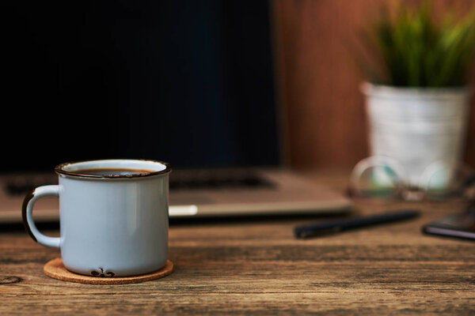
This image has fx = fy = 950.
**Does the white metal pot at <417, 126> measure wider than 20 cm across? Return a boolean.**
False

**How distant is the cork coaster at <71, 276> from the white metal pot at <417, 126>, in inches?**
Around 21.0 in, point to point.

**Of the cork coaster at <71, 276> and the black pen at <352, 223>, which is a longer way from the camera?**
The black pen is farther.

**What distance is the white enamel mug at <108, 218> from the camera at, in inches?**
I'd estimate 28.1 in.

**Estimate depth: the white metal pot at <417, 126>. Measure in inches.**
Estimated at 44.1 in.

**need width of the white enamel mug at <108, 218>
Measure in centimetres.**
It's about 8.8 cm across.

